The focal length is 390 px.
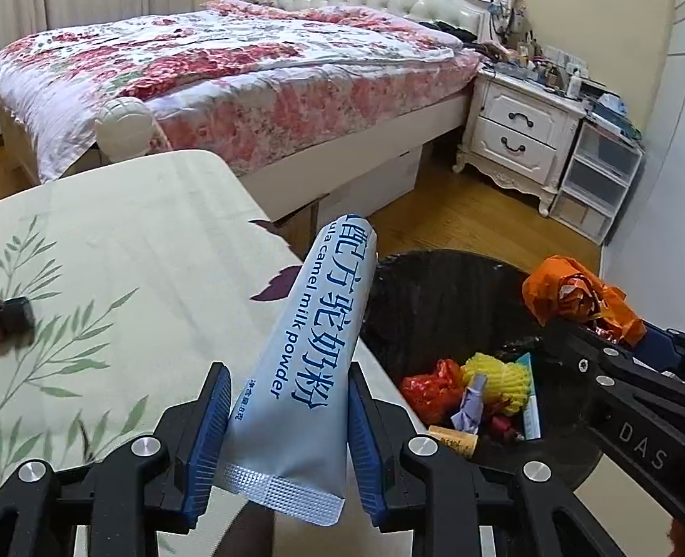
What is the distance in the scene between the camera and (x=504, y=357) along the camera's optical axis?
39.8cm

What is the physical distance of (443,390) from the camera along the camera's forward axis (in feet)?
1.133

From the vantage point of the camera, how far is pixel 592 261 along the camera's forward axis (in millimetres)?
1472

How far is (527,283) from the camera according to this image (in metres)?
0.172

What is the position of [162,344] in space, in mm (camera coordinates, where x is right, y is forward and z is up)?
(-91, 181, -34)

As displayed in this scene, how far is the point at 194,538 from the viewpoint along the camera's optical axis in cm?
11.7

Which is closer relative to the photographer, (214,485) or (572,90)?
(214,485)

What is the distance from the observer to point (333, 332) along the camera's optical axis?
0.368ft

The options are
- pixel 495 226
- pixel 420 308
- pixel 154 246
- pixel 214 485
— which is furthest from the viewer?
pixel 495 226

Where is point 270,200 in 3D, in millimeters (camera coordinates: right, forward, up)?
(-167, 887, 184)

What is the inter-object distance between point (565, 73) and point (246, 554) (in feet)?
7.236

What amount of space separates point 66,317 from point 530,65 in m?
2.080

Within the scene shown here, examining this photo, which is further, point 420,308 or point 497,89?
point 497,89

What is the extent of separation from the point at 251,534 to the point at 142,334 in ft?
0.385

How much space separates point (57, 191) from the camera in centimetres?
27.6

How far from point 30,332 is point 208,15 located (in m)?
2.381

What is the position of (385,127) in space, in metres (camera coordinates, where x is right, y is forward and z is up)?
(0.145, 1.145, 0.470)

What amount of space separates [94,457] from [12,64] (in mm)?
1706

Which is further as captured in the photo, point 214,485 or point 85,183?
point 85,183

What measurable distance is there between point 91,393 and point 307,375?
0.120 m

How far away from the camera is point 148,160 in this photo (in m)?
0.330

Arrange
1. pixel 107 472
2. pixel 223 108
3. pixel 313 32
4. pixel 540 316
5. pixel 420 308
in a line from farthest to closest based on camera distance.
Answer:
1. pixel 313 32
2. pixel 223 108
3. pixel 420 308
4. pixel 540 316
5. pixel 107 472

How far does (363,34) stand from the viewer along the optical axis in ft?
4.054
